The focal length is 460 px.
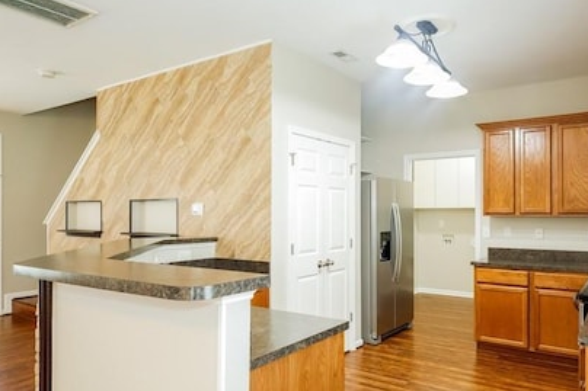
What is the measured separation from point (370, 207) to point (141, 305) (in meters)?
3.45

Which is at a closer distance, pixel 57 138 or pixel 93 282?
pixel 93 282

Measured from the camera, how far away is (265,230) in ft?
12.1

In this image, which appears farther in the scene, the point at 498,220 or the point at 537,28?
the point at 498,220

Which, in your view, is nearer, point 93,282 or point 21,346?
point 93,282

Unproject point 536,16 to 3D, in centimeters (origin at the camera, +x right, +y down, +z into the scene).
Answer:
(169, -125, 302)

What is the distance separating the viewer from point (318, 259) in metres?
4.08

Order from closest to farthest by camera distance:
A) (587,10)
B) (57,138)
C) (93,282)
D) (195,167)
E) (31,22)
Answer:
(93,282), (587,10), (31,22), (195,167), (57,138)

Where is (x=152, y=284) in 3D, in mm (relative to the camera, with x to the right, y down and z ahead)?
(-370, 237, 1258)

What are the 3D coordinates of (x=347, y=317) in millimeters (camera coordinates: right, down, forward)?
(531, 1198, 4406)

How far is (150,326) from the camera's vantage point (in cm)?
141

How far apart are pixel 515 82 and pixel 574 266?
1.98m

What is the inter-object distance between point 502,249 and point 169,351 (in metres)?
4.20

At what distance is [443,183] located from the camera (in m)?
6.96

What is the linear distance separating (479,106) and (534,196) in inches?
52.4

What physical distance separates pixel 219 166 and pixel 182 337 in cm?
283

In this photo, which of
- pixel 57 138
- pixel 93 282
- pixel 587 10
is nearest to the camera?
pixel 93 282

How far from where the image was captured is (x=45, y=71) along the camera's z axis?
470cm

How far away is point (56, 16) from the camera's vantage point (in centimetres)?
338

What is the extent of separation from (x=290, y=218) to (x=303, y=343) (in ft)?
7.47

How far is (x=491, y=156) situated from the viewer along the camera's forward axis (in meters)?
4.51

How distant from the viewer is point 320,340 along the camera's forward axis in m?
1.65

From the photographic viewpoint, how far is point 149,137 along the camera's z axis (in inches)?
184
